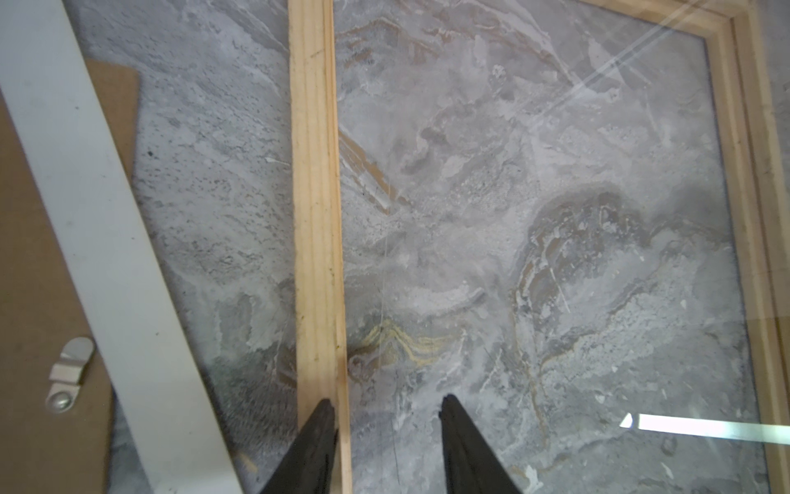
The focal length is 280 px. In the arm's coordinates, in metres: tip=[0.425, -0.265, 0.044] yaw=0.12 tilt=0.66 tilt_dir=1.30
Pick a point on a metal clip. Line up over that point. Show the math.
Metal clip: pixel (78, 350)
Spot straight below the gripper: (364, 387)
Offset right in the image ~ -0.102 m
Offset up in the image ~ 0.020 m
Image right, in the arm's axes = (cos(yaw), sin(yaw)) = (cos(0.12), sin(0.12)) = (0.993, 0.120)
Image up, in the arm's axes = (-sin(yaw), cos(yaw)) = (-0.120, 0.993)
Move = offset right * image right + offset up * image up = -0.102 * (0.993, 0.120) + 0.020 * (-0.120, 0.993) = (-0.104, 0.008) m
Target = tip + move = (0.425, -0.265) + (-0.104, 0.008) = (0.321, -0.257) m
Length of the move = sqrt((-0.104)**2 + 0.008**2) = 0.104 m
Lined up before moving (within 0.02 m)? 0.104 >= 0.02, so no
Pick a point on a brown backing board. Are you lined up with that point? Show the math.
Brown backing board: pixel (67, 455)
Spot straight below the gripper: (364, 387)
Offset right in the image ~ -0.102 m
Offset up in the image ~ -0.012 m
Image right, in the arm's axes = (cos(yaw), sin(yaw)) = (cos(0.12), sin(0.12)) = (0.993, 0.120)
Image up, in the arm's axes = (-sin(yaw), cos(yaw)) = (-0.120, 0.993)
Move = offset right * image right + offset up * image up = -0.102 * (0.993, 0.120) + (-0.012) * (-0.120, 0.993) = (-0.100, -0.024) m
Target = tip + move = (0.425, -0.265) + (-0.100, -0.024) = (0.325, -0.289) m
Length of the move = sqrt((-0.100)**2 + (-0.024)**2) = 0.103 m
Lined up (within 0.02 m)? 0.103 >= 0.02, so no
